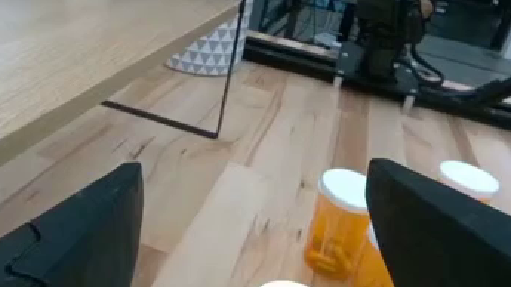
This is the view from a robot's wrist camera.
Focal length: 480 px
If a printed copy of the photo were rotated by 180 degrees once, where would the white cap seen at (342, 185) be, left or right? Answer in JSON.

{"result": "left"}

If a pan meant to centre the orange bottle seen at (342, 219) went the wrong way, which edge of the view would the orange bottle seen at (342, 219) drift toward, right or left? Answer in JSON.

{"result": "right"}

